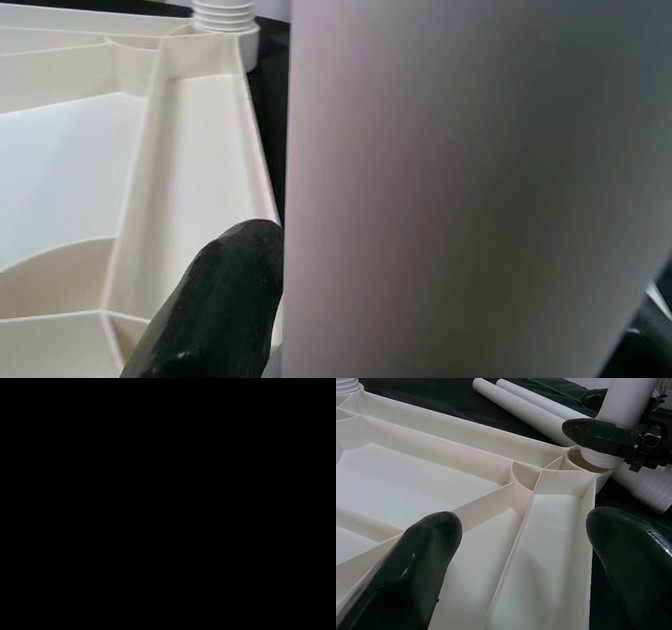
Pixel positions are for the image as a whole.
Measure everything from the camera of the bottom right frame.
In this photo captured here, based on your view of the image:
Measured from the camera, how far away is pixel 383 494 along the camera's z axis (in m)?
0.198

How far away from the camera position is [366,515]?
171 millimetres

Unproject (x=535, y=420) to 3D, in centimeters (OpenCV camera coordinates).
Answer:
(4.7, -12.1, 31.7)

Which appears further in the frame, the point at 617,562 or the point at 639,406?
the point at 639,406

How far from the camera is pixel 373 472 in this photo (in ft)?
0.725

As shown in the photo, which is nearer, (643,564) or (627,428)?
(643,564)

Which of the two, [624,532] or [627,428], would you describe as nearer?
[624,532]

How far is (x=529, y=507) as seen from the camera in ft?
0.635

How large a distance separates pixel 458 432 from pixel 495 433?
0.044 metres

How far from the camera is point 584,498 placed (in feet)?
0.702

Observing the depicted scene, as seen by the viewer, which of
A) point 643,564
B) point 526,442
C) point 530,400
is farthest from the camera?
point 530,400

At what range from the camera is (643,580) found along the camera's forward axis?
2.52 inches

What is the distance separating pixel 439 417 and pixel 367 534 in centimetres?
15.0

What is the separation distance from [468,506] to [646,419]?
0.174 metres

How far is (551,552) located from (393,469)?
0.182 meters

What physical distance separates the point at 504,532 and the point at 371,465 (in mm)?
162

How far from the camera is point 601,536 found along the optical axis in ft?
0.290

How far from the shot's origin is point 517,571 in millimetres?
155

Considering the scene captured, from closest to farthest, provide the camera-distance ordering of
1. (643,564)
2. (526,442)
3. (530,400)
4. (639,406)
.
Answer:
(643,564) < (639,406) < (526,442) < (530,400)

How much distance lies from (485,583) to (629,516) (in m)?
0.108

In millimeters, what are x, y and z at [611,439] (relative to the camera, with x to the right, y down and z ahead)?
(95, -56, 187)

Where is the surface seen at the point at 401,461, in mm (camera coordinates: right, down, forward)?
(-115, -45, 240)

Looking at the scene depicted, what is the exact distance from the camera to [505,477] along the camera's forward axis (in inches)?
9.01
